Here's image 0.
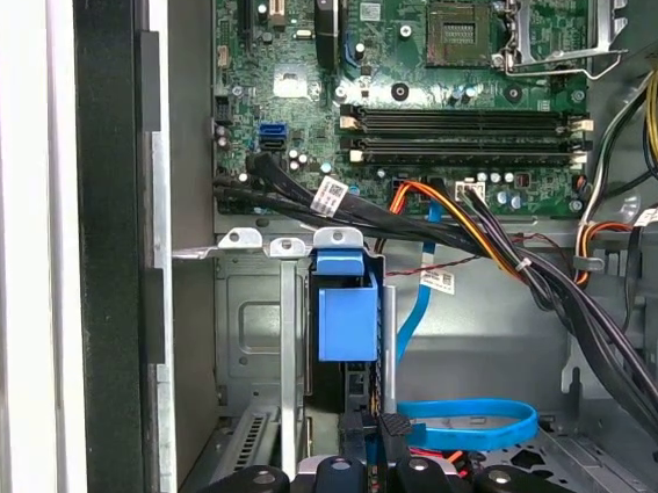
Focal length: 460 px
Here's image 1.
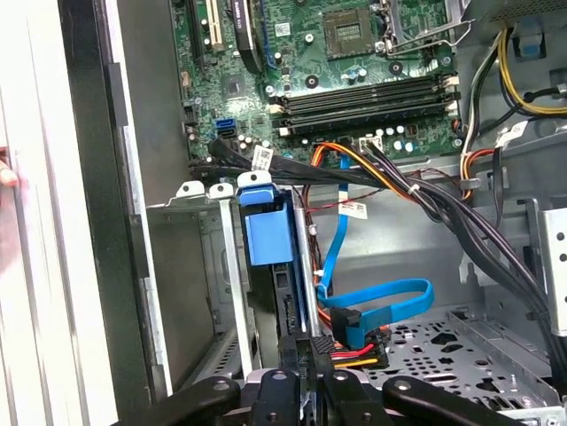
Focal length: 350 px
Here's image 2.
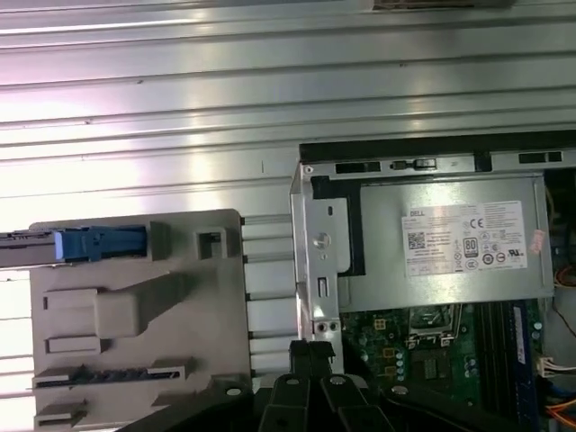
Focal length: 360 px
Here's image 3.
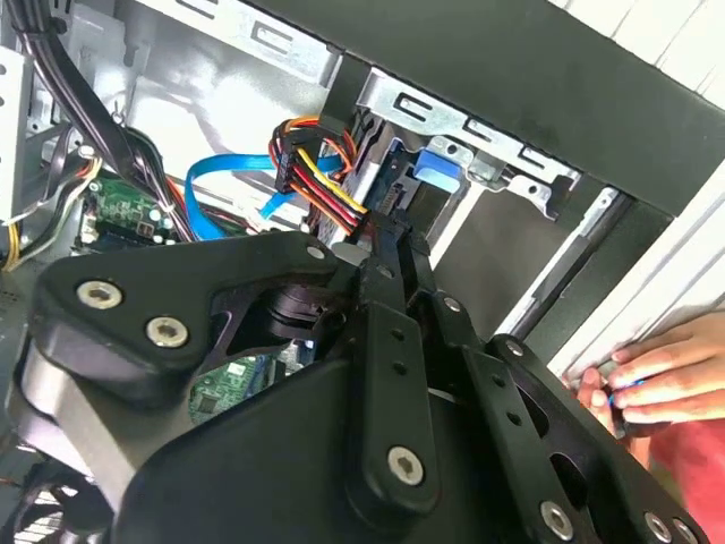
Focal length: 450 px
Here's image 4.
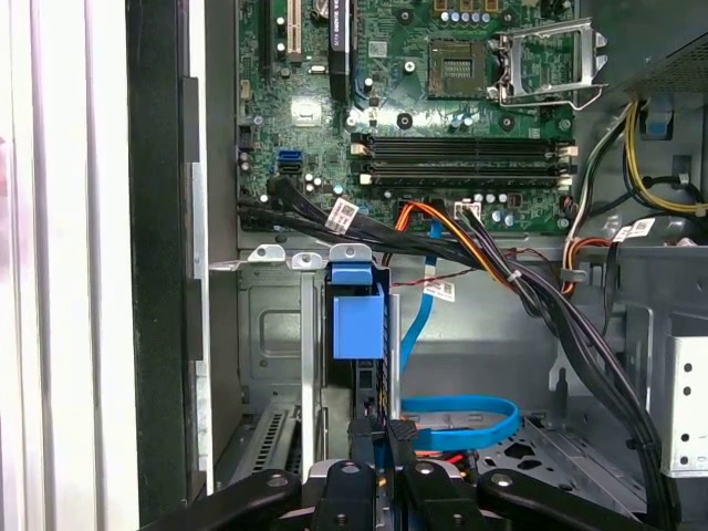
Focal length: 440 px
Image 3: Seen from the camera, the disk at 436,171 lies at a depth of 160 millimeters.
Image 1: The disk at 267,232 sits 182 millimeters from the camera.
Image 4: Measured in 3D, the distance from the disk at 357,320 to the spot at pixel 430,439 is 54 millimeters.
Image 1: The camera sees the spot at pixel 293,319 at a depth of 188 millimeters.
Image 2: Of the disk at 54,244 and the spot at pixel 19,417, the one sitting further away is the spot at pixel 19,417.
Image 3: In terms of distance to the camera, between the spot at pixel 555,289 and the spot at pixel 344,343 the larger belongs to the spot at pixel 555,289.
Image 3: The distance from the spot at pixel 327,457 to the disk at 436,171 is 115 millimeters.
